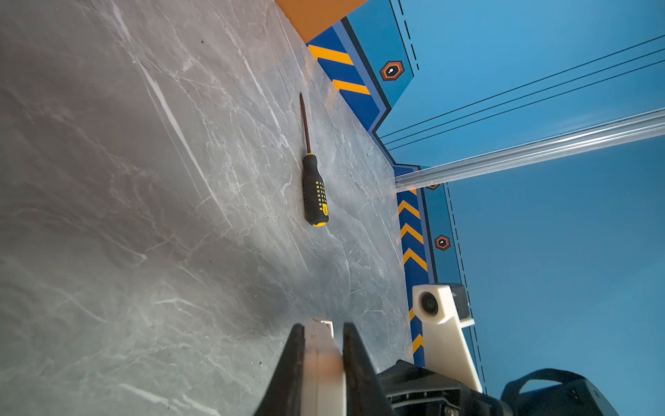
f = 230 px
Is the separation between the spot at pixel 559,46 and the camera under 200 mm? no
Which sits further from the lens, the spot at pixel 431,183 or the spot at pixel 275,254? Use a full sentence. Comparing how far the spot at pixel 275,254 and the spot at pixel 431,183 are from the camera, the farther is the spot at pixel 431,183.
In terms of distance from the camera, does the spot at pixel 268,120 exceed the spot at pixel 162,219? yes
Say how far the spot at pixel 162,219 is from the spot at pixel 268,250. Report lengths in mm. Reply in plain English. Straight-line distance, the spot at pixel 162,219 to the spot at pixel 268,250: 104 mm.
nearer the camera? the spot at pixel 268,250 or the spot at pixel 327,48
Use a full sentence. Comparing the spot at pixel 268,250 and the spot at pixel 327,48, the smaller distance from the camera belongs to the spot at pixel 268,250.
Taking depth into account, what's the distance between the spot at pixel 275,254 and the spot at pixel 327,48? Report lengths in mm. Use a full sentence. The direct distance between the spot at pixel 275,254 and the spot at pixel 327,48 works out to 351 mm.
